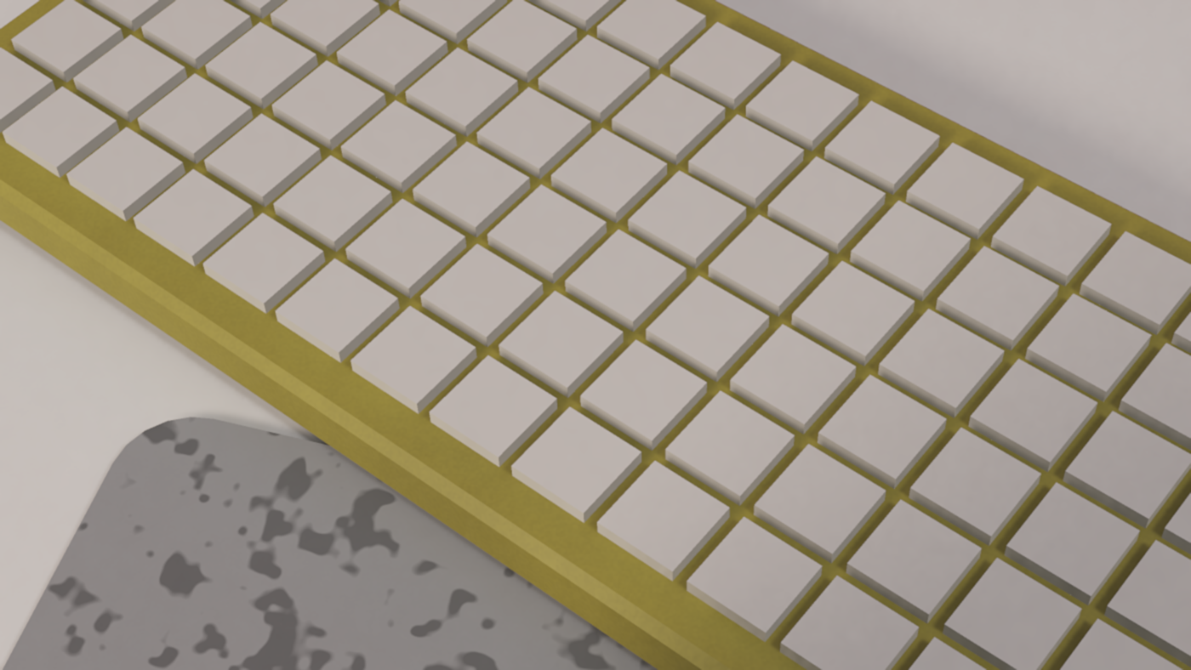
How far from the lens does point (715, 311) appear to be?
373 millimetres

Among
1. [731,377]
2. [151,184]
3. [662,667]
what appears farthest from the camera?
[151,184]

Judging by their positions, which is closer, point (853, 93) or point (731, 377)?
point (731, 377)

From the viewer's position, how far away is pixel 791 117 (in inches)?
15.85

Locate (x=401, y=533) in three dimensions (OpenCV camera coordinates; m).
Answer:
(-0.035, 0.036, 0.365)

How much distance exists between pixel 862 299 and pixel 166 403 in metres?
0.13

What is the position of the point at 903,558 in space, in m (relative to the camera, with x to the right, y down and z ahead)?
(0.051, 0.037, 0.339)

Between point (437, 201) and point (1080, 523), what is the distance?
0.14 meters

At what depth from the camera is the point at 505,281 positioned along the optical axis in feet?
1.24

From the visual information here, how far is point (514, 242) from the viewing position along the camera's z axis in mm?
384

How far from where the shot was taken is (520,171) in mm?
400

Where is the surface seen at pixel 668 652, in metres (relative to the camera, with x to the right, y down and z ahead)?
(0.012, 0.052, 0.337)

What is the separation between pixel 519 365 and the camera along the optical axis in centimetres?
36.9

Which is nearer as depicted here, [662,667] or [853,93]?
[662,667]

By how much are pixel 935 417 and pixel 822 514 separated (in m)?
0.03

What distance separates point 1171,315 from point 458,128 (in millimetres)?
142

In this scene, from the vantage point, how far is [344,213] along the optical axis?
0.39m

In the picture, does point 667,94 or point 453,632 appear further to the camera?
point 667,94

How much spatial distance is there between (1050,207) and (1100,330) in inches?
1.20

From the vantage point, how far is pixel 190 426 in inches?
15.00

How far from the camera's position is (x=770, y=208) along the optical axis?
1.275ft

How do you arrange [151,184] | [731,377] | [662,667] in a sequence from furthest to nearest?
1. [151,184]
2. [731,377]
3. [662,667]

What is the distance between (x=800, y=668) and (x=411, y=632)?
0.07 metres
